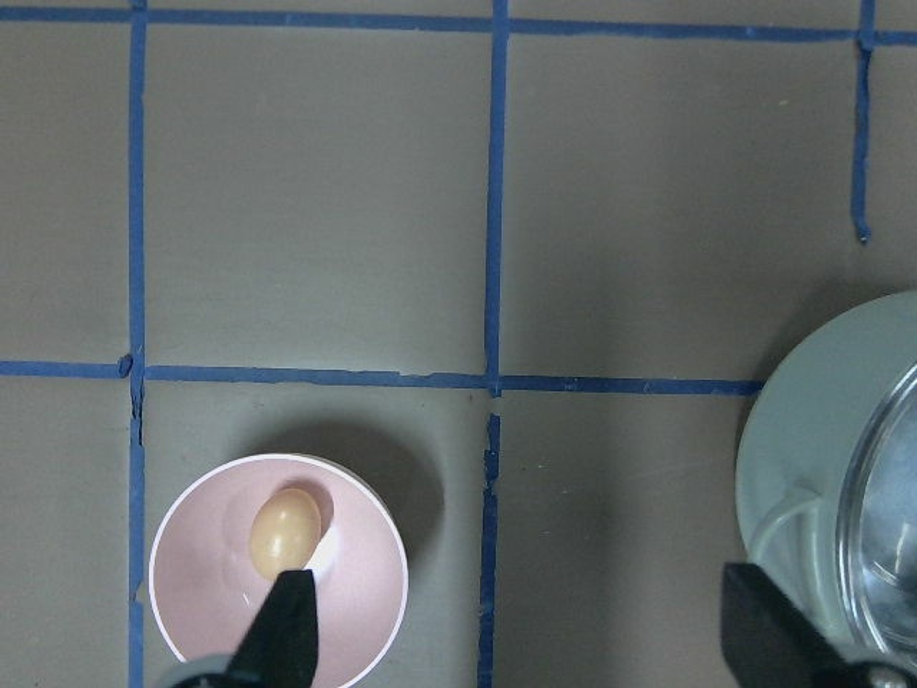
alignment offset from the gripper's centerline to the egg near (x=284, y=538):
left 125mm; down 91mm
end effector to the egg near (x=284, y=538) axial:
252mm
